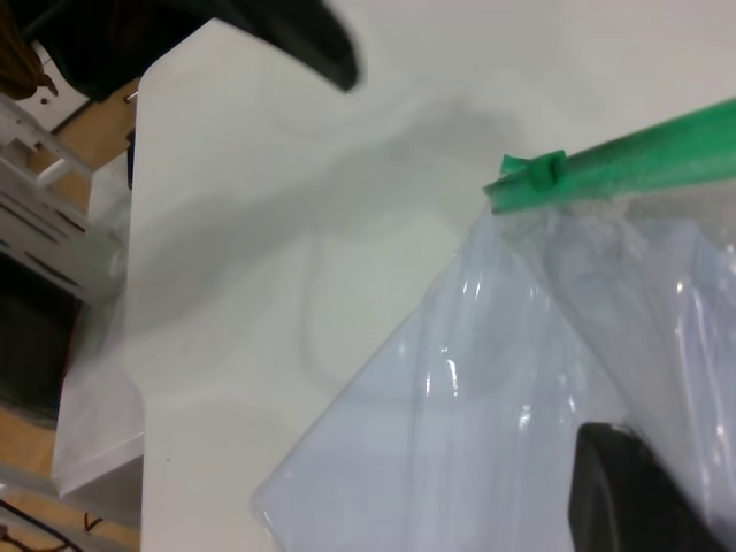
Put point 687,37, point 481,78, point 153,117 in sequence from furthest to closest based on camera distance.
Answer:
1. point 153,117
2. point 481,78
3. point 687,37

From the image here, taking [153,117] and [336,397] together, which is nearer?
[336,397]

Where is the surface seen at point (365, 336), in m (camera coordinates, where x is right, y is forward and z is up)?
(0.002, 0.378, -0.030)

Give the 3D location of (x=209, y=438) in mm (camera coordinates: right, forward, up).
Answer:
(-88, 407, -92)

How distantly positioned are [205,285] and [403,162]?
15.9cm

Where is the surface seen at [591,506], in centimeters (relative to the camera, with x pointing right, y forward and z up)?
(3.3, 10.3, -3.3)

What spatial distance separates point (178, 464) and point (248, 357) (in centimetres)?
7.4

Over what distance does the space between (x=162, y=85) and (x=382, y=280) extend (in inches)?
15.00

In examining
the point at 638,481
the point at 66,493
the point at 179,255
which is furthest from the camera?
the point at 66,493

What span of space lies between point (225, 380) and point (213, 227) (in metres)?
0.13

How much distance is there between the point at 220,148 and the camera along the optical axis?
545 millimetres

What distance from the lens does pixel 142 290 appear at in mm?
515

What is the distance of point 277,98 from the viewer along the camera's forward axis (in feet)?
1.75

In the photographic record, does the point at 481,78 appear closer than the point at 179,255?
Yes

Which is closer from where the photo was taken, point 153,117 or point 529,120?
point 529,120

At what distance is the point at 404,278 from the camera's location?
38.2 centimetres

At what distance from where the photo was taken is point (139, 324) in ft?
1.64

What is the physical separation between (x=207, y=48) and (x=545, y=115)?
373 millimetres

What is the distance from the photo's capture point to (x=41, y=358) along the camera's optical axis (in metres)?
1.02

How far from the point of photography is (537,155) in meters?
0.37

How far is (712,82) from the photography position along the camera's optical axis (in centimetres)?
33.5

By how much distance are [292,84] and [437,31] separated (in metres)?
0.12

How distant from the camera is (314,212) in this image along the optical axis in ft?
1.47
